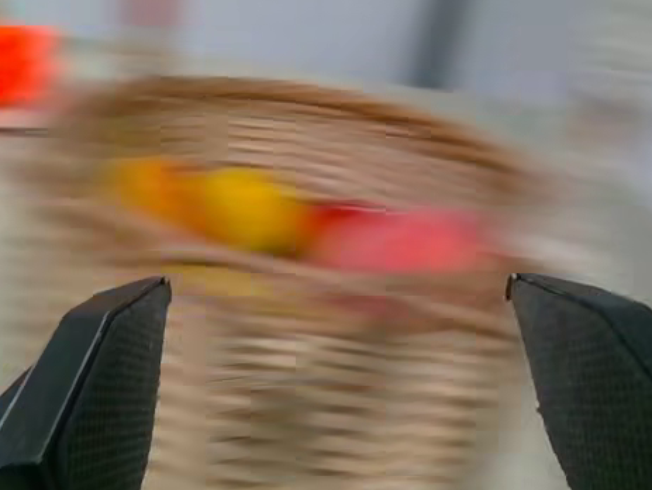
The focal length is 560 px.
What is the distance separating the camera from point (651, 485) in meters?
0.065

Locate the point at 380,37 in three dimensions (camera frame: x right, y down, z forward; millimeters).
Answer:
(82, -316, 869)

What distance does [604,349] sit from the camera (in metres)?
0.074

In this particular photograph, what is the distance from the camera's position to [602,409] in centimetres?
7.4

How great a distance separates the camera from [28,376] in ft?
0.208

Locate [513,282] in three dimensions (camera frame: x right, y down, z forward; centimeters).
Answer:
(3.6, 0.7, 11.1)

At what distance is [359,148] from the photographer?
292 millimetres

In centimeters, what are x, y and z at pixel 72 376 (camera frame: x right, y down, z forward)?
(-3.0, 1.5, 6.2)

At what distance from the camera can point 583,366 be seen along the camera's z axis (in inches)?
3.11

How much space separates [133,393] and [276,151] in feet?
0.716

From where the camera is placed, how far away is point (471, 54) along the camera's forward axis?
2.840 feet

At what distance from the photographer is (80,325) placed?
71mm

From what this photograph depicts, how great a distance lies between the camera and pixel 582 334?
0.080 metres
